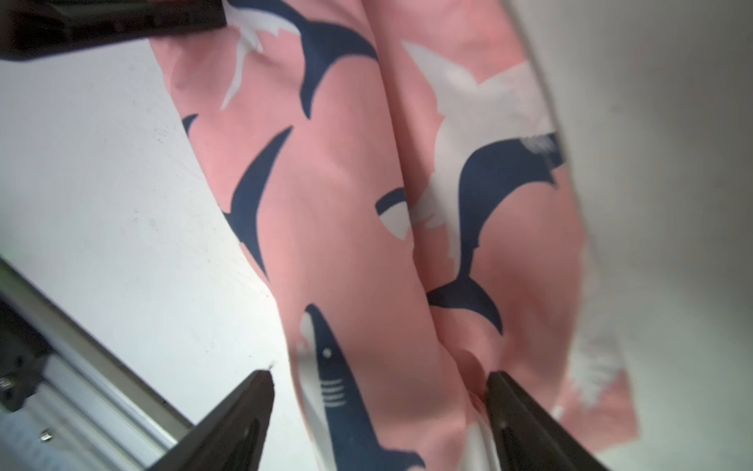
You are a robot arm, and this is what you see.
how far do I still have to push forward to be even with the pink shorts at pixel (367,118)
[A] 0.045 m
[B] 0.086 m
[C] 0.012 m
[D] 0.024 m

A

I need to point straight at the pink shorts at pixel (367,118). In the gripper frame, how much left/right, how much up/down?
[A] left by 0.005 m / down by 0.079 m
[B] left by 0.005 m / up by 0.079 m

B

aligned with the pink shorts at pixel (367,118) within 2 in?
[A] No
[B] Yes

A

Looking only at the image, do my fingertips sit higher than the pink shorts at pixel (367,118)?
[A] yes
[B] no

B

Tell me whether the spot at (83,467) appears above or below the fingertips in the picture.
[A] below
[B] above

A

